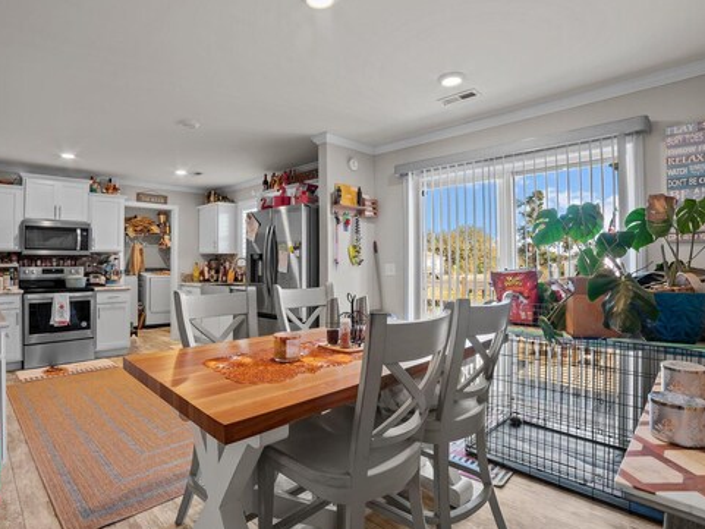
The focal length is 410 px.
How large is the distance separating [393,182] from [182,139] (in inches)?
82.2

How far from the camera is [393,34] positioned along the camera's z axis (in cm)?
222

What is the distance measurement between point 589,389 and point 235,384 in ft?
6.94

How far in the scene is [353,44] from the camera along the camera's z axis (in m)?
2.31

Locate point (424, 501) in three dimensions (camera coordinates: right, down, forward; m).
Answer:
(0.34, 1.16, 2.04)

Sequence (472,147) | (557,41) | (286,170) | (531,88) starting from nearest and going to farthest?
(557,41)
(531,88)
(472,147)
(286,170)

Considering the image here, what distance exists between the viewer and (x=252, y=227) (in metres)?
4.53

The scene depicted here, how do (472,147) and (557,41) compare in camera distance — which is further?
(472,147)

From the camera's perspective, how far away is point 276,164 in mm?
4958

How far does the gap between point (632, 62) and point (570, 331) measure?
169 centimetres

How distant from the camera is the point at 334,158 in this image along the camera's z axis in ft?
12.7

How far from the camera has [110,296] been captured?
15.6ft

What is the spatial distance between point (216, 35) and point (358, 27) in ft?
2.45

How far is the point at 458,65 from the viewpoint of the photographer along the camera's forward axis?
260 cm

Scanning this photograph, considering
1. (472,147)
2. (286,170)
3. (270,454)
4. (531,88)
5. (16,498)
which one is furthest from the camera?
(286,170)

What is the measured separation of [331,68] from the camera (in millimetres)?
2558

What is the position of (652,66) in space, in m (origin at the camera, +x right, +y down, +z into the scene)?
(1.77, -1.18, 2.70)

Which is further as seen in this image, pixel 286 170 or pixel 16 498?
pixel 286 170

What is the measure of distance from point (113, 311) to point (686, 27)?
5.52m

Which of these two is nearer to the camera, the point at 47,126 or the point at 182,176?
the point at 47,126

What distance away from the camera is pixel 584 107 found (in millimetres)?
3060

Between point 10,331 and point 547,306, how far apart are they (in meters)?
4.90

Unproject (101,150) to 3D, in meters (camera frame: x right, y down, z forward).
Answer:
(-2.65, -1.20, 4.12)
